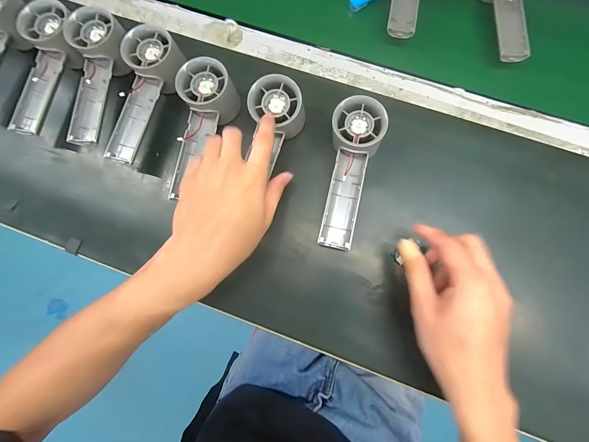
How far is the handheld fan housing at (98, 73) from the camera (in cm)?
35.1
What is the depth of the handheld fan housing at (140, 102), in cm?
34.4
